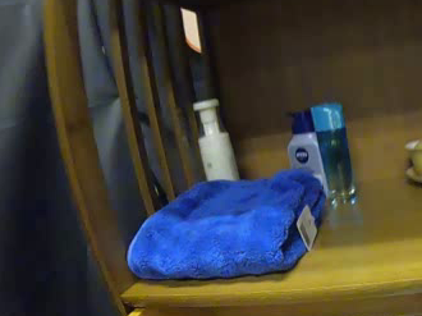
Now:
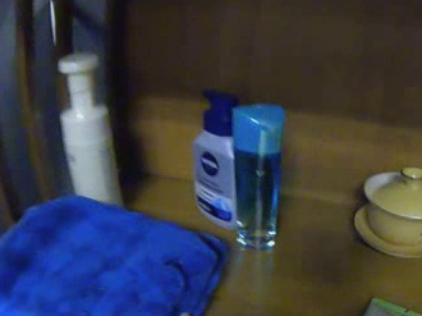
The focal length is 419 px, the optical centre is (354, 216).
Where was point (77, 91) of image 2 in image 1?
[207, 121]
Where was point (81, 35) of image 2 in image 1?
[199, 91]
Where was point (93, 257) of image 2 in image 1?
[239, 195]
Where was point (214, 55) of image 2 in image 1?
[285, 97]
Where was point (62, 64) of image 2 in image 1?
[194, 105]
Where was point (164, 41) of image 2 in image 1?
[250, 96]
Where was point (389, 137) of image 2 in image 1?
[413, 120]
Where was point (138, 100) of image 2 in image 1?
[242, 141]
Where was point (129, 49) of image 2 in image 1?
[227, 106]
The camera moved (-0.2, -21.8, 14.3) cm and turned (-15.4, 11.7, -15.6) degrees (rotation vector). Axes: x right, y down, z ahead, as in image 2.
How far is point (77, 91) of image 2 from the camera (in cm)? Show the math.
Same point in image 1: (207, 121)
Lens distortion: too large to triangulate
Depth by eye ≈ 27.4 cm
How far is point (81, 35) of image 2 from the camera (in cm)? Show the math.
Same point in image 1: (199, 91)
Lens distortion: too large to triangulate
Depth by eye ≈ 27.1 cm
